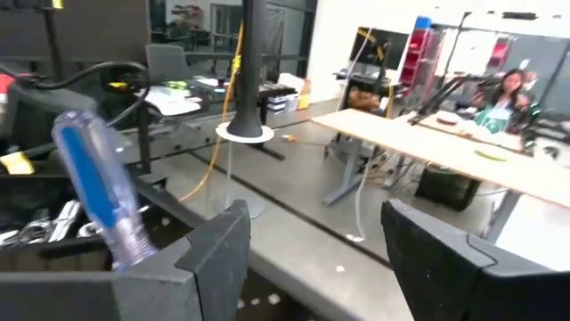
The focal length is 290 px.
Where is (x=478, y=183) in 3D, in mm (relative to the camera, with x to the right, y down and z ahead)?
(1675, 195, 2544)

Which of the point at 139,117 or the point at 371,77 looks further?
the point at 371,77

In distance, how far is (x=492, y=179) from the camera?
1651 mm

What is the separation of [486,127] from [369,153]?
1.130 meters

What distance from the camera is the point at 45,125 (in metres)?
0.293

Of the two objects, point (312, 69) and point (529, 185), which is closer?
point (529, 185)

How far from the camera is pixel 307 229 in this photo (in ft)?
7.116

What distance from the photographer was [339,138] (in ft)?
12.140

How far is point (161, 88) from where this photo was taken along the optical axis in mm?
2211

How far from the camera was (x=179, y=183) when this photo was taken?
250.2 centimetres

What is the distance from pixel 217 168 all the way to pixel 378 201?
5.198 ft

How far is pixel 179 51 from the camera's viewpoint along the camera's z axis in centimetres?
318.6

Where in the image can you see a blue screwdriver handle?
(99, 191)

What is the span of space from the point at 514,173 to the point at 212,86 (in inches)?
93.49

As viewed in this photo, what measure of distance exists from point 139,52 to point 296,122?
2.338m

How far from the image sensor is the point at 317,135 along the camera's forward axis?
4107 mm

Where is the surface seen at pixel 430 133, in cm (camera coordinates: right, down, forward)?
(116.5, -23.3, 238.6)

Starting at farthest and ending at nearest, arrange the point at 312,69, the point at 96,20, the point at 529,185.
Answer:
the point at 312,69 > the point at 96,20 > the point at 529,185
